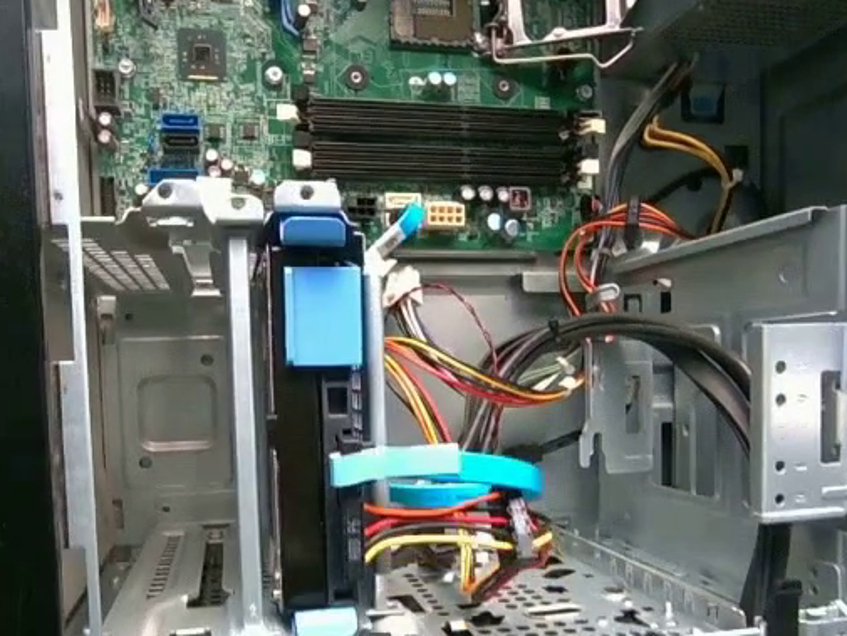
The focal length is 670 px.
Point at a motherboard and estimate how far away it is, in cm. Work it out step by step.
Pixel: (381, 98)
Opposite edges: (94, 125), (584, 125)
Apparent span = 584 − 94 = 490 px
Real span ≈ 23.0 cm
Distance from the camera = focal length × real span / apparent span = 670 × 23.0 / 490 = 31.4 cm
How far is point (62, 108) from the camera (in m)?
0.154
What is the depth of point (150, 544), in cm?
29.1
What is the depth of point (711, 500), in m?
0.269
